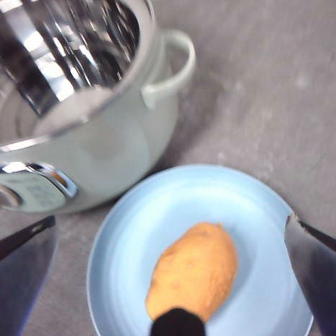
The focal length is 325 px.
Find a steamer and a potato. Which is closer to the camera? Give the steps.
Steamer: pixel (45, 76), depth ≈ 39.6 cm
Potato: pixel (195, 272), depth ≈ 25.2 cm
Comparison: 25.2 < 39.6
Answer: potato
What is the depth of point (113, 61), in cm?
38.7
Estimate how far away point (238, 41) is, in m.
0.46
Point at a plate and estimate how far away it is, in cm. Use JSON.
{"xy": [146, 228], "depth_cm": 33.4}
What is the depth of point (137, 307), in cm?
29.7
